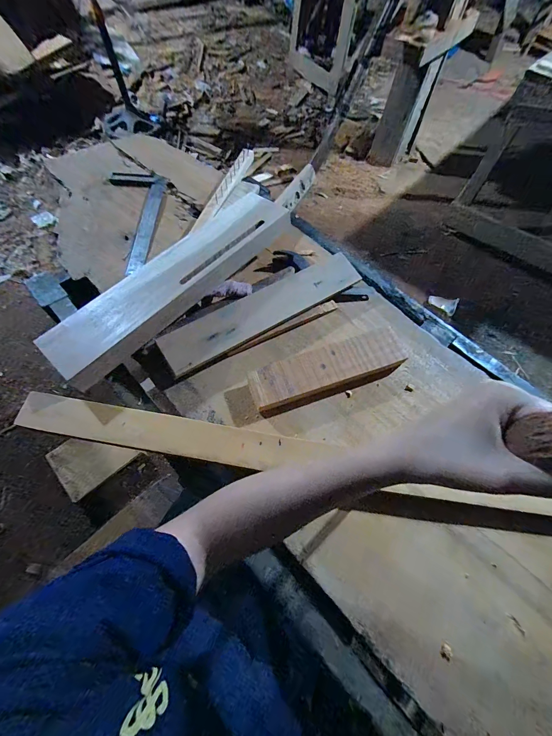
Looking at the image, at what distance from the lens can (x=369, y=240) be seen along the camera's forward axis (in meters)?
1.78

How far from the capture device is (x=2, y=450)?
3.510ft

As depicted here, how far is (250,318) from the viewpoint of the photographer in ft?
1.60

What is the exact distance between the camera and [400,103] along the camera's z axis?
67.00 inches

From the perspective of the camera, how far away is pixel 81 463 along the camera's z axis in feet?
3.28

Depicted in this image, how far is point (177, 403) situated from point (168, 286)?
180 mm

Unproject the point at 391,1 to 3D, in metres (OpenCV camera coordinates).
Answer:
(0.491, -1.565, 1.296)

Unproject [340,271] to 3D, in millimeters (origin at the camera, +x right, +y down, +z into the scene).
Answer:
(117, -176, 552)

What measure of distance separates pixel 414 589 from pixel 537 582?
0.15 metres

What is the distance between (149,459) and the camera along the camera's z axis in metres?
1.08

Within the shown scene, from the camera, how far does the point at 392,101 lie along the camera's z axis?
1.72 m

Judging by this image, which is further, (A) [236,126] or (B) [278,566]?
(A) [236,126]

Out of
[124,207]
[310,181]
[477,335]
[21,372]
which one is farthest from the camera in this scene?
[477,335]

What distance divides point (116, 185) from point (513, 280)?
71.16 inches

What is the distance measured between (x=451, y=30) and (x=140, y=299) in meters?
2.19

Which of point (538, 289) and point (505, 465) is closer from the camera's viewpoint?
point (505, 465)

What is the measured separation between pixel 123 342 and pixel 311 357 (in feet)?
0.92

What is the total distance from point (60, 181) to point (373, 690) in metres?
1.02

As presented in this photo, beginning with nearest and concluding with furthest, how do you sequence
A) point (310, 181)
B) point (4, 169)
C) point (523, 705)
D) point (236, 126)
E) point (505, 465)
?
point (505, 465), point (523, 705), point (310, 181), point (4, 169), point (236, 126)

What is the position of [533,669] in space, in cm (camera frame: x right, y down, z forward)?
(28.1, 32.9, 33.2)

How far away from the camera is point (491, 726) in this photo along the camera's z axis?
31.1cm

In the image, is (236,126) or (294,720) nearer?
(294,720)

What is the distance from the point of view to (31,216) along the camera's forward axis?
5.525 feet
